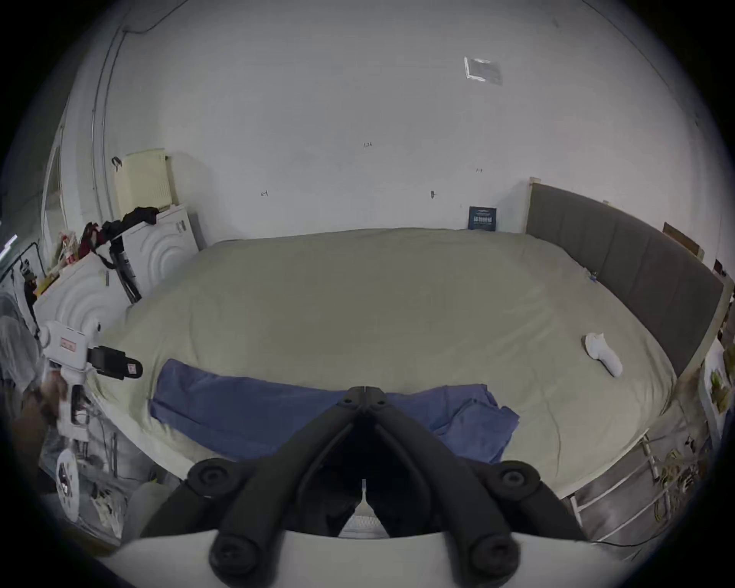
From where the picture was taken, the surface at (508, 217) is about 1.079 m away.
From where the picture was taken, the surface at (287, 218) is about 1.202 m away.
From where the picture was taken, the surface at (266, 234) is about 1.259 m away.
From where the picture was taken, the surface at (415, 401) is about 0.280 m away.
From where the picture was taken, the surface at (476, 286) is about 0.576 m away.
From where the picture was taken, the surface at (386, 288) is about 0.601 m away.
